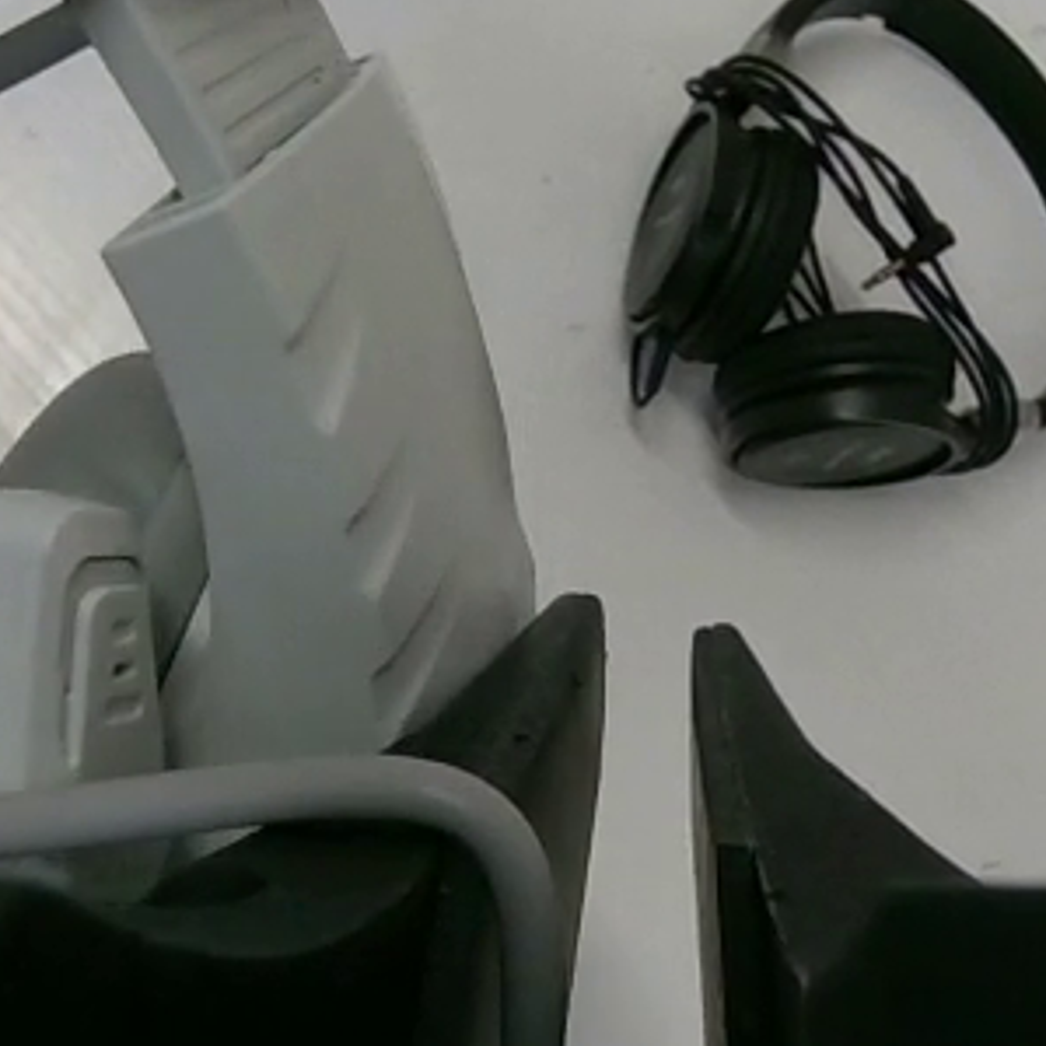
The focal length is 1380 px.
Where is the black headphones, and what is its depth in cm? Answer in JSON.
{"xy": [837, 397], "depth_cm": 35.9}
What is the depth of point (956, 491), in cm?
43.4
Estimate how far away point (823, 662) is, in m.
0.410
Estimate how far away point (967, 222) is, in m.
0.452
